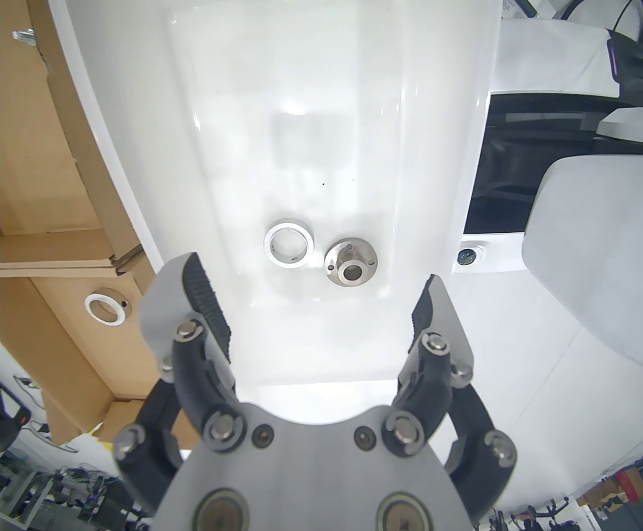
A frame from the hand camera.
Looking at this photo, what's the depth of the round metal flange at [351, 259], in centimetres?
23.3 centimetres

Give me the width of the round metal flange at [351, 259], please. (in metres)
0.054 metres

